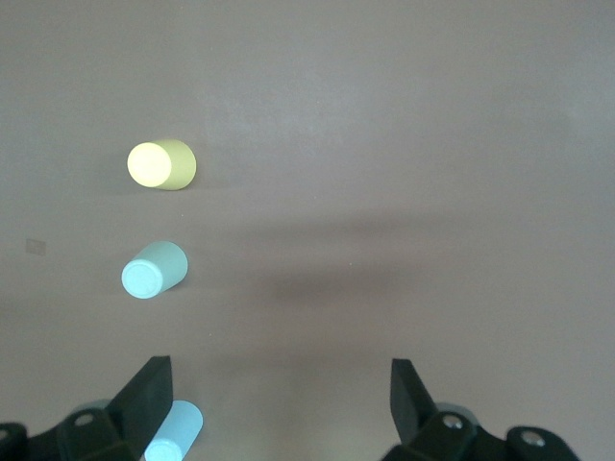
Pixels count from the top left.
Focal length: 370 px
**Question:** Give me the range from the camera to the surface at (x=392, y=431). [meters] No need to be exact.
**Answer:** Its depth is about 0.64 meters.

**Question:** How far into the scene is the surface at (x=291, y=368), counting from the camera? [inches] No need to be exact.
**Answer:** I'd say 24 inches.

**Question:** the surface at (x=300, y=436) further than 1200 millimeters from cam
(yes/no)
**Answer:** No.

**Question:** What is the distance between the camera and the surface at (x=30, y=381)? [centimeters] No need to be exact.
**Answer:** Somewhere near 62 centimeters.

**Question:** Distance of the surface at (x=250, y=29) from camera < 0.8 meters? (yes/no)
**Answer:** Yes.

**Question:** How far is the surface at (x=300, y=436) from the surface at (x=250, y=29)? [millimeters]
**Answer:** Roughly 657 millimeters.

